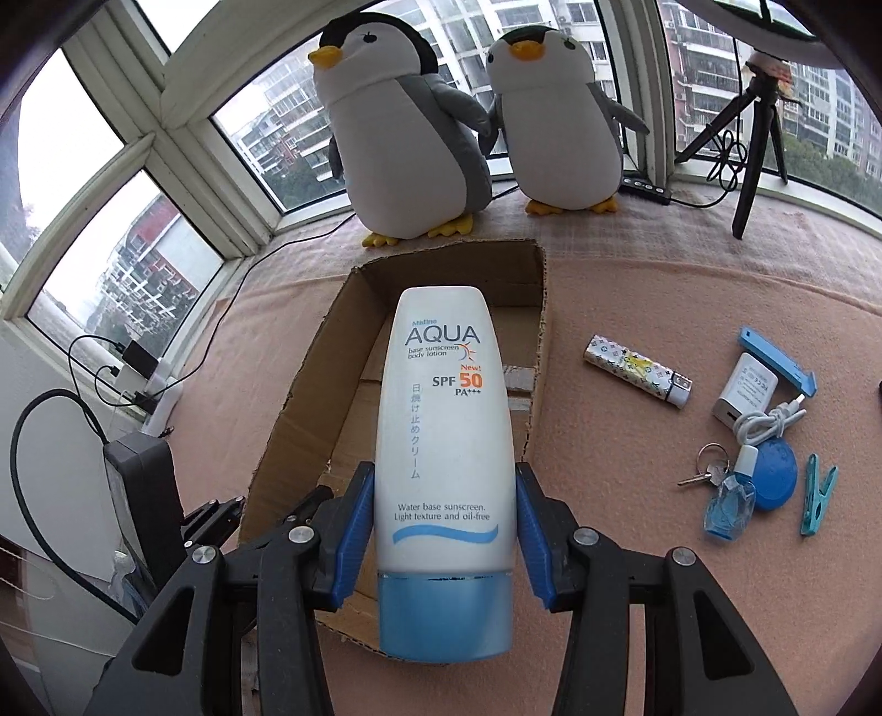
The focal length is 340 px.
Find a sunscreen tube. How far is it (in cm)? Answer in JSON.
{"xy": [445, 528], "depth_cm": 9.1}
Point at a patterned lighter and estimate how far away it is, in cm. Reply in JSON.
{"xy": [660, 381], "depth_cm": 19.3}
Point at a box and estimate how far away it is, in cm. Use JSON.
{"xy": [323, 433], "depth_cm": 25.9}
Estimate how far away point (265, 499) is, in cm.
20.7
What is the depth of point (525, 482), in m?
0.10
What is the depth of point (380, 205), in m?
0.35
